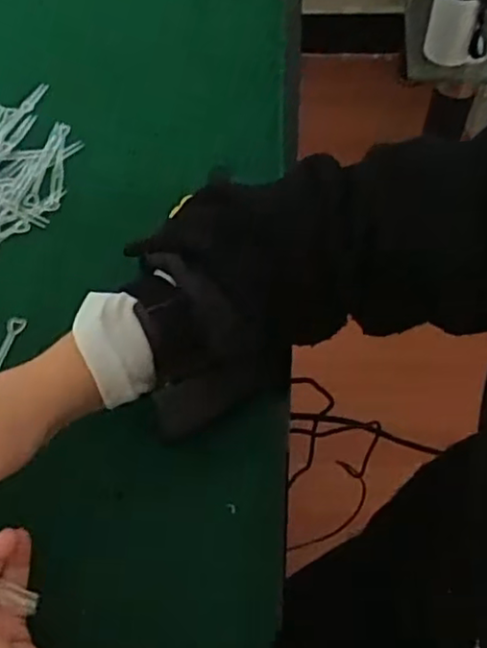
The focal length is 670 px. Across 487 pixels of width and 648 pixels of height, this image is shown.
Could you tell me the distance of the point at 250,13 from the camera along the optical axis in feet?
2.371

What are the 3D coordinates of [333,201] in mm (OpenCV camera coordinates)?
(61, -83, 447)

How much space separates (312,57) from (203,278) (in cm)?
139.9

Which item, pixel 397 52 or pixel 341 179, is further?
pixel 397 52

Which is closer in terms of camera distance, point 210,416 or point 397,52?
point 210,416

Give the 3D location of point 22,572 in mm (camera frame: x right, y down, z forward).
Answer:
(-117, 132, 358)

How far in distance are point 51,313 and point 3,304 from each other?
0.035 meters

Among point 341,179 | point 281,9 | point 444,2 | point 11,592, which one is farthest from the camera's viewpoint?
point 444,2

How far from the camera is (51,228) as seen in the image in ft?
1.650

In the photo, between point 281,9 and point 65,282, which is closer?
point 65,282

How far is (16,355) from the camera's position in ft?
1.479

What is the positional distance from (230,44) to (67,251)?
416mm

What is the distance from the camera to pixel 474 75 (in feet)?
3.421

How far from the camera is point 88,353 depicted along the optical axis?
36.9 cm

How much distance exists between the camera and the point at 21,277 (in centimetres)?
47.9

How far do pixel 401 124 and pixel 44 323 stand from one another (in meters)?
1.400

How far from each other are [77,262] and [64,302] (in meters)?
0.035

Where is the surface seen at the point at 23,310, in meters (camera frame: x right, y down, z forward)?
(-0.154, -0.010, 0.466)

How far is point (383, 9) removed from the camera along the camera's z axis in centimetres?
158.4

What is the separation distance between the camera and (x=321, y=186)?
43.4 centimetres

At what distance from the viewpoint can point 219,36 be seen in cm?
76.5

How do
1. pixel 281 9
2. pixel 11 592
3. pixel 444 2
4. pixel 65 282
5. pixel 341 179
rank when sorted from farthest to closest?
pixel 444 2
pixel 281 9
pixel 65 282
pixel 341 179
pixel 11 592
